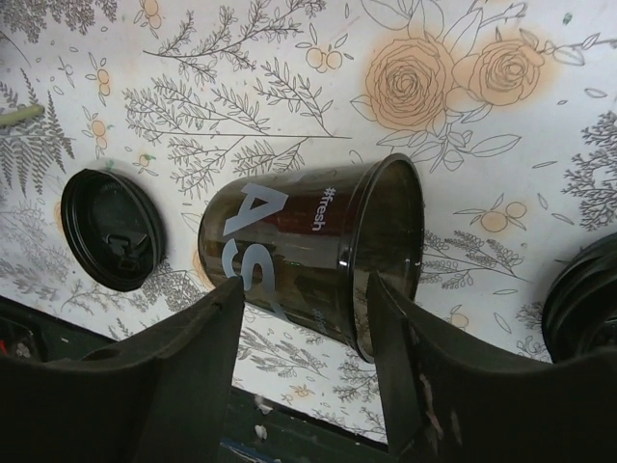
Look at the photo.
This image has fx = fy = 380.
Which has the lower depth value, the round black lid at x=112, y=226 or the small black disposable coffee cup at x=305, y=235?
small black disposable coffee cup
